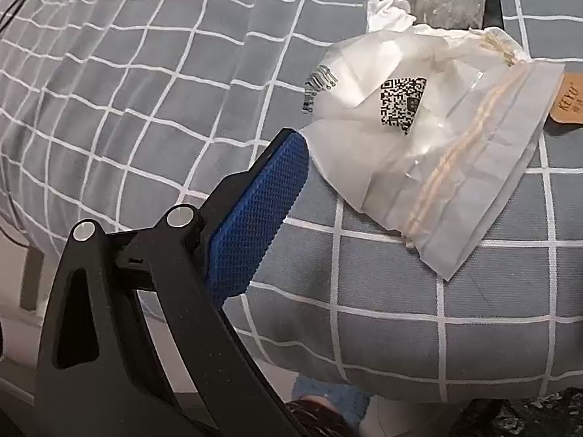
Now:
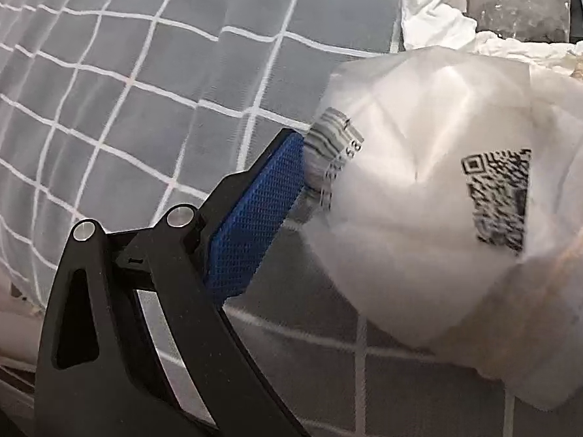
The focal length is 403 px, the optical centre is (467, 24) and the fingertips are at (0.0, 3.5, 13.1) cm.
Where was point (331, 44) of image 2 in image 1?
[324, 40]
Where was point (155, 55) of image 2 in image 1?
[194, 55]
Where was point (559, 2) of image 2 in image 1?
[474, 5]
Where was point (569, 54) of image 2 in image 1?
[478, 34]
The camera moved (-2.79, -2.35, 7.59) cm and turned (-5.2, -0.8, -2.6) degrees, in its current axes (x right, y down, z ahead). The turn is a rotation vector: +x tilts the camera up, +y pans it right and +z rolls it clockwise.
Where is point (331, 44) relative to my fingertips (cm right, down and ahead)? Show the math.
In image 1: (324, 40)
Lens distortion: small
Corrected for the turn = (324, 40) rotated by (5.2, 0.8, 2.6) degrees = (330, -3)
Parallax in y = -3 - 44 = -47 px
Pixels from centre = -3 - 24 = -27 px
Depth = (focal length * move down - pixels from centre * move ahead) / parallax = (403 * (-2.35) - (-27) * 7.59) / (-47) = (-947.05 - (-204.93)) / (-47) = -742.12 / (-47) = 15.8 cm
Right of the camera: about -5.5 cm
Down from the camera: about 0.8 cm
Offset = (right, down, depth) - fingertips = (-5.5, 0.8, 15.8) - (0.0, 3.5, 13.1) = (-5.5, -2.7, 2.7) cm
Is that point where the fingertips would close? no
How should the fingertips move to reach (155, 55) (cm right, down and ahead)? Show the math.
In image 1: (194, 55)
Lens distortion: large, but it mostly cancels out here
Corrected for the turn = (194, 55) rotated by (5.2, 0.8, 2.6) degrees = (202, 6)
Parallax in y = 6 - 55 = -49 px
Pixels from centre = 6 - 24 = -18 px
Depth = (focal length * move down - pixels from centre * move ahead) / parallax = (403 * (-2.35) - (-18) * 7.59) / (-49) = (-947.05 - (-136.62)) / (-49) = -810.43 / (-49) = 16.5 cm
Right of the camera: about -16.4 cm
Down from the camera: about 1.6 cm
Offset = (right, down, depth) - fingertips = (-16.4, 1.6, 16.5) - (0.0, 3.5, 13.1) = (-16.4, -1.9, 3.4) cm
Is that point where the fingertips would close? no
